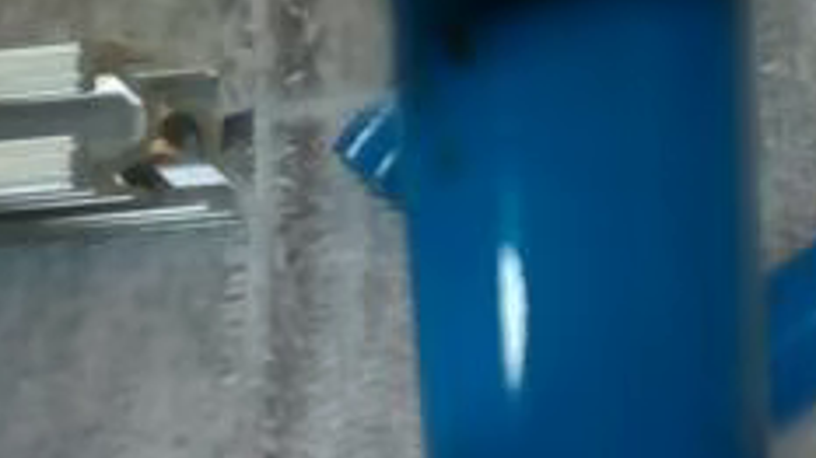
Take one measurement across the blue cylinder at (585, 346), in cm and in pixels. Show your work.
True size ≈ 1.5 cm
Edges: (418, 357), (760, 336)
Apparent size = √((760 − 418)² + (357 − 336)²) = 343 px
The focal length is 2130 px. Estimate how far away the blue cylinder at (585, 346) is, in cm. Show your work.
Distance from the camera = focal length × true size / apparent size = 2130 × 1.5 / 343 = 9.3 cm
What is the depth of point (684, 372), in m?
0.088
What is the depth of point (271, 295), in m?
0.330
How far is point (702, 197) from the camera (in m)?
0.088
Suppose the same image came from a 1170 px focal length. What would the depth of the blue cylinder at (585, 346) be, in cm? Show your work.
Distance from the camera = focal length × true size / apparent size = 1170 × 1.5 / 343 = 5.1 cm
